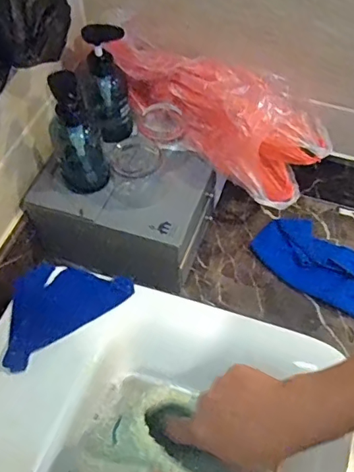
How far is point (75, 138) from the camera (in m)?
0.60
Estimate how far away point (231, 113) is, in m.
0.63
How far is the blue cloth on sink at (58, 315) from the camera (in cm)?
62.2
